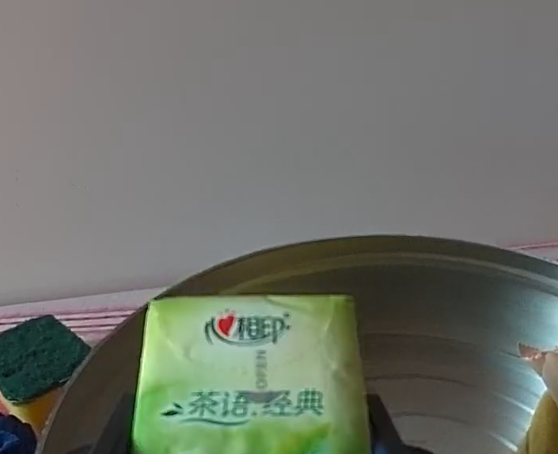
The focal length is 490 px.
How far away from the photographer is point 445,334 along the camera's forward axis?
10.23 inches

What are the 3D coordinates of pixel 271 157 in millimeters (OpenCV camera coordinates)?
(-5, -48, 333)

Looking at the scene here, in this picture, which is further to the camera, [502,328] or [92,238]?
[92,238]

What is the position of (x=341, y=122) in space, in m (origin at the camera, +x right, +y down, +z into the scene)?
(0.044, -0.073, 0.334)

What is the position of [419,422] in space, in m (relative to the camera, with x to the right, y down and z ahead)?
(0.069, 0.093, 0.214)

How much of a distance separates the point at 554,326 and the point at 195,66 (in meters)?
0.265

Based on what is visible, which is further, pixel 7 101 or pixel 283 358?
pixel 7 101

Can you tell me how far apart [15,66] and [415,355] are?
0.306m

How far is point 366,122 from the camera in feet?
1.105

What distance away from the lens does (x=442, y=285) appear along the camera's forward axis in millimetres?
257

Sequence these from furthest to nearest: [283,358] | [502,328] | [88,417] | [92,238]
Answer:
[92,238] > [502,328] > [88,417] > [283,358]

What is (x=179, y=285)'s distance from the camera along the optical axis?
210 mm

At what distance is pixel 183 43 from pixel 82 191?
0.121 metres

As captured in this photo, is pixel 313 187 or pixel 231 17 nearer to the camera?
pixel 231 17

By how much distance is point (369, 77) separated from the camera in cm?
32.5

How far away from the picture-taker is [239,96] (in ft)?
1.028

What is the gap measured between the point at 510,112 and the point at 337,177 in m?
0.156

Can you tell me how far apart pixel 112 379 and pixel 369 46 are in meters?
0.265

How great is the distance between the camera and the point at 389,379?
24.2 centimetres

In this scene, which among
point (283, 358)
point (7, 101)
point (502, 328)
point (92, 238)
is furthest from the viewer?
point (92, 238)

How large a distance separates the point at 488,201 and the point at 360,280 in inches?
7.46

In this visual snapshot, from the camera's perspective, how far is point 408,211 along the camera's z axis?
37.0 cm

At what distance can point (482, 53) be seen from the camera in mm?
332
